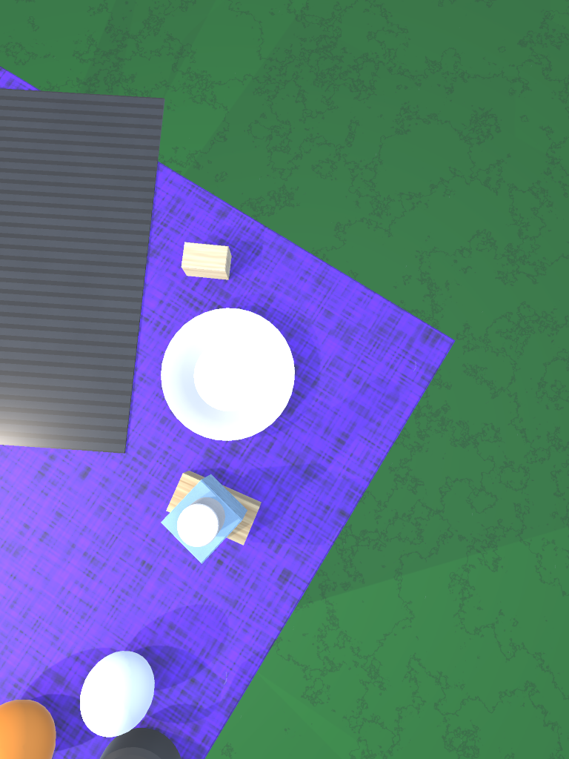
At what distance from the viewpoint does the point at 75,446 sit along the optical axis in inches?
18.57

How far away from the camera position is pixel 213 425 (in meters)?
0.462

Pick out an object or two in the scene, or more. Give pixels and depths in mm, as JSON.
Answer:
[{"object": "cylinder", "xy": [201, 522], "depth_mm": 350}, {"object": "block", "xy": [206, 260], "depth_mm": 469}]

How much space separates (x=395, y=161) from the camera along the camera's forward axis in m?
1.421

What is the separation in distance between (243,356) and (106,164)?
28.7 cm

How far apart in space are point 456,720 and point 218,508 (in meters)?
1.320

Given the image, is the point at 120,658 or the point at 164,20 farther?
the point at 164,20

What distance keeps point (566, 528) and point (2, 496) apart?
1438 millimetres

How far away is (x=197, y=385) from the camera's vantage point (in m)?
0.477

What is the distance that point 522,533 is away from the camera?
50.22 inches

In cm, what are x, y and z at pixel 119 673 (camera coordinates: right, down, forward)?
(-15.2, 27.2, 39.7)

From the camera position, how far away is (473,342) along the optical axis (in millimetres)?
1346

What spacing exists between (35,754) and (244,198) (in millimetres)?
1386

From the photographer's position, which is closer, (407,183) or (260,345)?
(260,345)

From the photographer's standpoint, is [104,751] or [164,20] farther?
[164,20]

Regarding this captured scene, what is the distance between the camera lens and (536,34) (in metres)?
1.474

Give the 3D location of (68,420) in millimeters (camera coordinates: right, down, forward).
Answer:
(-239, 46, 475)

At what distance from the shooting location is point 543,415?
131.7 cm
